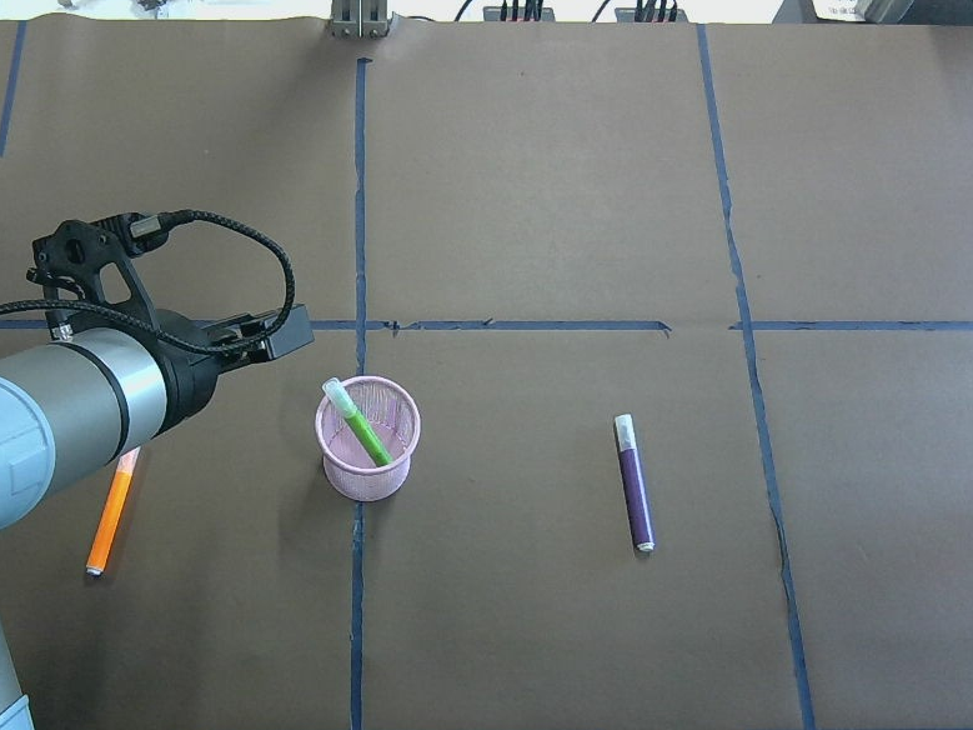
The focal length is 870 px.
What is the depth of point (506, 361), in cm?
88.5
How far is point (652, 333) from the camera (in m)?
0.90
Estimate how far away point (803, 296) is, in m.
0.91
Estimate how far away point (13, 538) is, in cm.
81.9
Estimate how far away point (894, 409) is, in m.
0.87
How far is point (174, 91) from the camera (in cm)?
100.3
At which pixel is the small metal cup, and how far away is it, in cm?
(886, 1), 107.4 cm
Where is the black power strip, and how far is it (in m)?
(508, 9), 1.135 m
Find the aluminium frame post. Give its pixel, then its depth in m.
(359, 8), 0.992 m
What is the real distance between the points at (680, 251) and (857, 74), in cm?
33.9
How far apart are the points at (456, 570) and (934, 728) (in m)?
0.44
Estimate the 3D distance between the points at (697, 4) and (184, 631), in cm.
106.2
